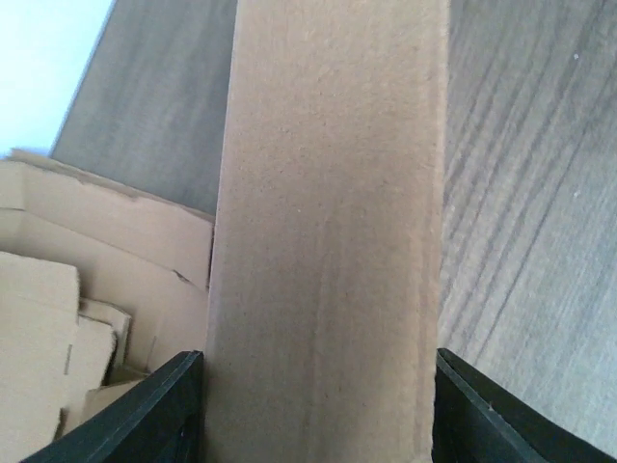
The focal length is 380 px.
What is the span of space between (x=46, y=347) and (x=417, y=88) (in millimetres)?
442

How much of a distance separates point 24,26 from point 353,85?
530 mm

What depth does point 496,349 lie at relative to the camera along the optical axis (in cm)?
23.3

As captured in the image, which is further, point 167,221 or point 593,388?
point 167,221

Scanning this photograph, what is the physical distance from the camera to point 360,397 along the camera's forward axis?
0.234 feet

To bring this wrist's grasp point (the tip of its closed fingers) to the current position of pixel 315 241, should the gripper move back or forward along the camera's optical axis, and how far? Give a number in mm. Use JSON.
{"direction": "back", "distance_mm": 18}

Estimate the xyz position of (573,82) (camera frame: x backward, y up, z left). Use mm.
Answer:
(-239, 97, -167)

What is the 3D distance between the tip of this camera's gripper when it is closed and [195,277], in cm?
23.5

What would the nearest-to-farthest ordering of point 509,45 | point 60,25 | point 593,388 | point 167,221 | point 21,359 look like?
point 593,388 < point 509,45 < point 167,221 < point 21,359 < point 60,25

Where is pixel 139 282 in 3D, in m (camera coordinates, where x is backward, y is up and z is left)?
(-0.352, -0.044, 0.162)

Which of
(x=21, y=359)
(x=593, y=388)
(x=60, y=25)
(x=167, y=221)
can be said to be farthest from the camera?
(x=60, y=25)

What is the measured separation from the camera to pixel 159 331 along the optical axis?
0.33m

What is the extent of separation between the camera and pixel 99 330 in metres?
0.35

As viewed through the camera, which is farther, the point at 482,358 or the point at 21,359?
the point at 21,359

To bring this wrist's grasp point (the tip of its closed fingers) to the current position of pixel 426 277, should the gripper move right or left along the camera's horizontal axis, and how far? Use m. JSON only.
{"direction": "right", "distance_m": 0.021}

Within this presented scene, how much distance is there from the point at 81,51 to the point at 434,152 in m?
0.57

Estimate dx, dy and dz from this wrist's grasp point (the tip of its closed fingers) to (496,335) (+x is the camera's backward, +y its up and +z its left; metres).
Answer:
(-0.139, -0.028, -0.115)

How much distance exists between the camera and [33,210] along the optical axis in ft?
1.43

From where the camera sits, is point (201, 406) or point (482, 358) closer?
point (201, 406)

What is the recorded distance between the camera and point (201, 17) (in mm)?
393

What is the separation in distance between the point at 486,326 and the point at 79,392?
36.3 centimetres

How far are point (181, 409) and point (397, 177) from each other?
65 mm

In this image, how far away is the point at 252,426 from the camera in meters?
0.08

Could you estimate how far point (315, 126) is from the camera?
0.08m

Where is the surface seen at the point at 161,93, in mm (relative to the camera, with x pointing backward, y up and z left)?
(-401, 151, 161)

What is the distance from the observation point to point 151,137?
1.299 feet

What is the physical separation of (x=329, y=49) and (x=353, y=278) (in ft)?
0.16
